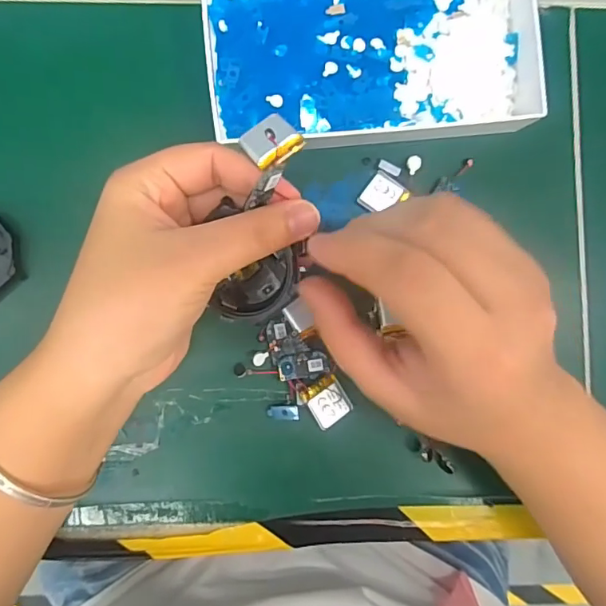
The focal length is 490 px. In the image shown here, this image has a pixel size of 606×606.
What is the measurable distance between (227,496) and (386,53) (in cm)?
26.0

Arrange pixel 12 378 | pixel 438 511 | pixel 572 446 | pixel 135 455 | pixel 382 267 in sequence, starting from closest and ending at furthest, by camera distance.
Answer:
1. pixel 382 267
2. pixel 12 378
3. pixel 572 446
4. pixel 135 455
5. pixel 438 511

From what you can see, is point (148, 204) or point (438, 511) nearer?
point (148, 204)

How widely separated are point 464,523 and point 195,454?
0.15m

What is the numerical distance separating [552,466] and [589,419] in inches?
1.03

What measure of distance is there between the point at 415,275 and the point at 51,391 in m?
0.14

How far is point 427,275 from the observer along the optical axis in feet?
0.53

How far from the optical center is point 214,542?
0.873 ft

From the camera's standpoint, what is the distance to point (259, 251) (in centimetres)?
18.6

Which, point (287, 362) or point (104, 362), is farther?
point (287, 362)

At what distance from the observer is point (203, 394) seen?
10.59 inches

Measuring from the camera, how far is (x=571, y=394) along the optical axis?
23.6cm

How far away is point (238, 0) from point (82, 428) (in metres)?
0.24

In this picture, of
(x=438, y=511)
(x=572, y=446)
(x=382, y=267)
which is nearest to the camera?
(x=382, y=267)

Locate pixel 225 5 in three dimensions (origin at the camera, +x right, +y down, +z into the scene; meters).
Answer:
(-0.044, -0.167, 0.263)

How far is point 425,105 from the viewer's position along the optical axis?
28.4 centimetres

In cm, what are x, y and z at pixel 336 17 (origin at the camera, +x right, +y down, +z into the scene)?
(1.7, -16.1, 27.5)

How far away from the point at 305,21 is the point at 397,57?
0.06 m

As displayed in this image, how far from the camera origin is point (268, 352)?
10.55 inches

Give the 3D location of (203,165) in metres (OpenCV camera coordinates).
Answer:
(-0.042, -0.057, 0.197)

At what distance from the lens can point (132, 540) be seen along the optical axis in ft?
0.85

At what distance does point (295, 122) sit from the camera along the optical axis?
0.27 m

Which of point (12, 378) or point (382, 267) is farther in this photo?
point (12, 378)
